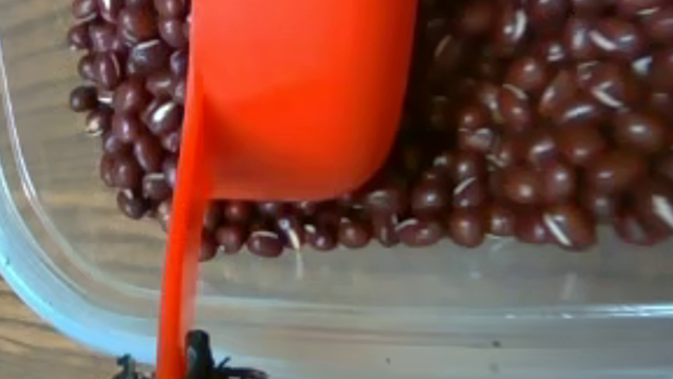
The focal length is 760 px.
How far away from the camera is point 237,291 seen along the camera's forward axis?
7.86 inches

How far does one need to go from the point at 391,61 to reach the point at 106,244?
0.460 feet

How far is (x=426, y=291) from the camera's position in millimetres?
179

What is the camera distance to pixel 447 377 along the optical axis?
0.179 meters

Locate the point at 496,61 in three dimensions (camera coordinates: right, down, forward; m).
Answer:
(0.026, -0.021, 0.131)

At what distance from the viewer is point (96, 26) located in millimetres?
145

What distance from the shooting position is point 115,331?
0.124 m

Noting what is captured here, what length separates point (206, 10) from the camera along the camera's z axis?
9.9 cm

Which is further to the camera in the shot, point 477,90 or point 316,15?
point 477,90

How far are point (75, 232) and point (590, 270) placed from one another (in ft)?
0.468

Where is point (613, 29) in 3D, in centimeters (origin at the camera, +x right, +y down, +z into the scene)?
(3.9, -2.4, 11.8)

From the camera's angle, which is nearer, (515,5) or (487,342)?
(515,5)

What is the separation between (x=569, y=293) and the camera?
168mm

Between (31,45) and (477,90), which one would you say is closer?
(477,90)

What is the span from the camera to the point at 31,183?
0.229m

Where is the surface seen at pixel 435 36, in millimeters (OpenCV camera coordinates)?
(16, -26, 133)

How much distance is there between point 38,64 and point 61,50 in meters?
0.011

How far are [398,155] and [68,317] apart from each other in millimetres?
64

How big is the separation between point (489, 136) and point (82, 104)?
79mm

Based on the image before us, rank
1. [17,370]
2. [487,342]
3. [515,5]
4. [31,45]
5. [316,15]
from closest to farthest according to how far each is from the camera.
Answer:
[316,15] → [515,5] → [487,342] → [31,45] → [17,370]

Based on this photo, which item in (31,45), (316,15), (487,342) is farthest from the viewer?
(31,45)

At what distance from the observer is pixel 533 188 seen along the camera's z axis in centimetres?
12.5

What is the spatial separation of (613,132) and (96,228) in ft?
0.498
